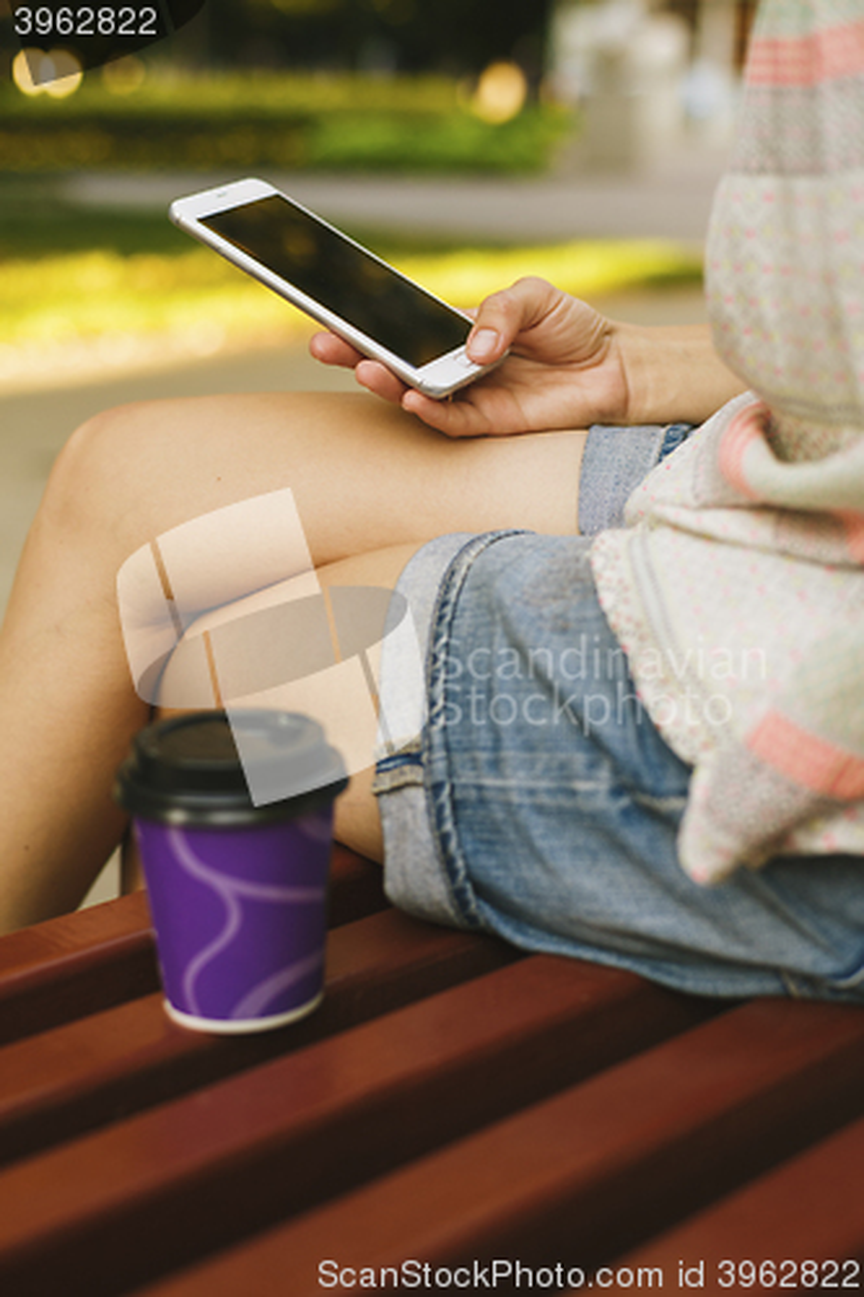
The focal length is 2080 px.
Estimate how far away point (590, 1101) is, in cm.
64.3
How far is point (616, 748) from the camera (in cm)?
68.9
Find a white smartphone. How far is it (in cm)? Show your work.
Pixel: (336, 284)
Edges: (193, 195), (478, 377)
Span in the image = sqrt((478 - 193)**2 + (377 - 195)**2) = 338 px
True span ~ 14.4 cm
Depth = focal length * true span / span in the image = 2080 * 14.4 / 338 = 88.6 cm
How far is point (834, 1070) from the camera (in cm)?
66.3
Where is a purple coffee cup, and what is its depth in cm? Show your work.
Pixel: (234, 862)
Edges: (221, 712), (247, 1031)
Span in the image = sqrt((247 - 221)**2 + (1031 - 712)**2) = 320 px
True span ~ 10.1 cm
Depth = focal length * true span / span in the image = 2080 * 10.1 / 320 = 65.7 cm
